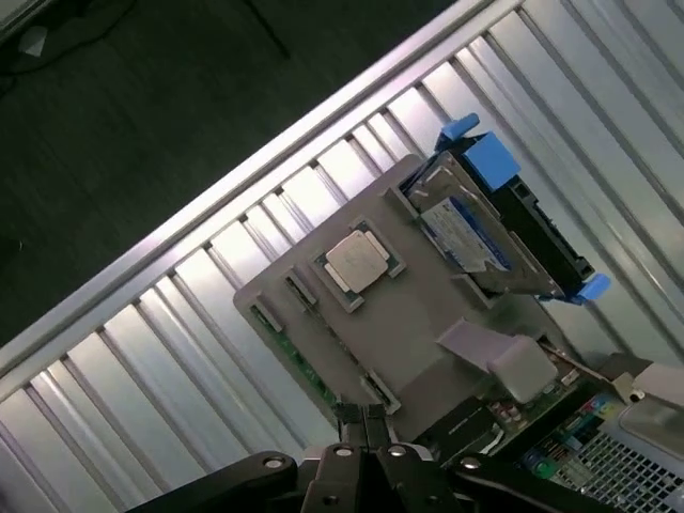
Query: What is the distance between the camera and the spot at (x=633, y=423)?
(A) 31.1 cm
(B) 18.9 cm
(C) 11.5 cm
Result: (A)
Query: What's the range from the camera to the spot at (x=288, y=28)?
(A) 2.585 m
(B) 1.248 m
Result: (B)
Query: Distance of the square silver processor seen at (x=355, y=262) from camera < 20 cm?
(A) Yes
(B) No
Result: (B)
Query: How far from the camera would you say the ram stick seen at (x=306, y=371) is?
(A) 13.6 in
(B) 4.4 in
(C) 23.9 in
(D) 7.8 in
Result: (A)
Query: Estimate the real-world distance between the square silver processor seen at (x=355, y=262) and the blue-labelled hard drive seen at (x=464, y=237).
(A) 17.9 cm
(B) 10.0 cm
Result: (B)
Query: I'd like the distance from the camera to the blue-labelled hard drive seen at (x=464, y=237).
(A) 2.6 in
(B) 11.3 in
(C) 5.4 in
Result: (B)
